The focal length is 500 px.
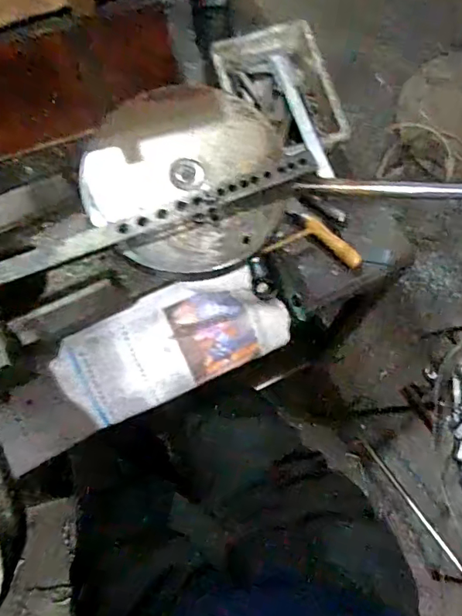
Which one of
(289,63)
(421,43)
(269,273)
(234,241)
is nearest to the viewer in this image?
(234,241)

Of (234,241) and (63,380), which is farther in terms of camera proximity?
(63,380)

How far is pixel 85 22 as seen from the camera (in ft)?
1.64

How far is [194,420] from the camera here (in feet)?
1.95

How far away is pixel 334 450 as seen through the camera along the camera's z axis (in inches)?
23.08

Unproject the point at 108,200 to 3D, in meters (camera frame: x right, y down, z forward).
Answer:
(-0.112, -0.098, 0.479)

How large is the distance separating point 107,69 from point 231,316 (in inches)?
11.05

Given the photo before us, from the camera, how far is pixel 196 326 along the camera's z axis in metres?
0.55

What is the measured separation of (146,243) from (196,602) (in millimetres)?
347

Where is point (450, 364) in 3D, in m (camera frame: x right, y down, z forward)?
(0.274, 0.071, 0.615)

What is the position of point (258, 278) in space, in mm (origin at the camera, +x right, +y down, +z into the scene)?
(32, -33, 591)

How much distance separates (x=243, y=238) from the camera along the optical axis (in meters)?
0.46

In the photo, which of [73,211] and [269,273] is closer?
[73,211]

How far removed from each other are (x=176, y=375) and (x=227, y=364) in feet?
0.19

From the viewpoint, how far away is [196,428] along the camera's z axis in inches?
23.16

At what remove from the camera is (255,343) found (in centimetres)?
56.2

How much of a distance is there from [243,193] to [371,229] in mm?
209

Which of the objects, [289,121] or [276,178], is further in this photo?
[289,121]

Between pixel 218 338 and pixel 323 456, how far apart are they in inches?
7.46

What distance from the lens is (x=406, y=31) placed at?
1.57 metres

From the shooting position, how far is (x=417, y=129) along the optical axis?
1.39 metres

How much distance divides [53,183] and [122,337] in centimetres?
16.7

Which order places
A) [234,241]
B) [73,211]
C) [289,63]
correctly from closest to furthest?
[234,241] → [73,211] → [289,63]
